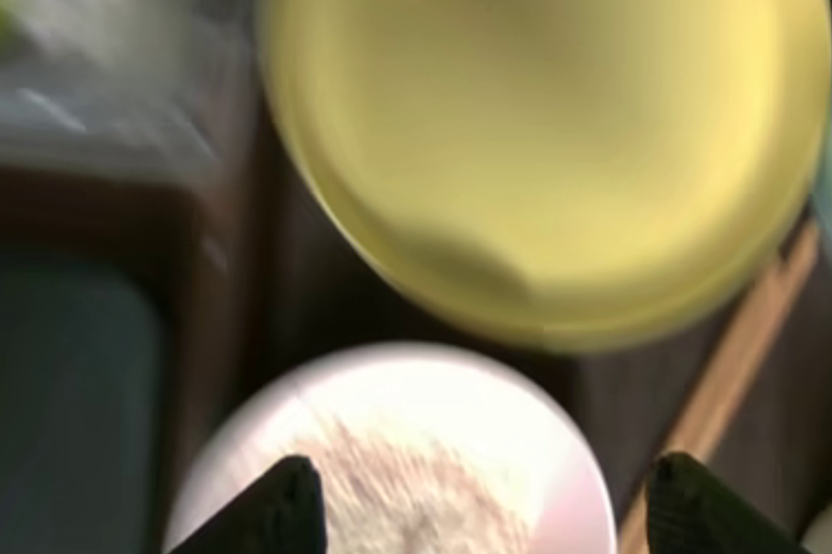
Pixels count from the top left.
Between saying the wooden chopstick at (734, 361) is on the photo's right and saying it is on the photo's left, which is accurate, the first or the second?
the first

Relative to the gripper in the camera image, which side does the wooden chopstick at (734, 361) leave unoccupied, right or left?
left

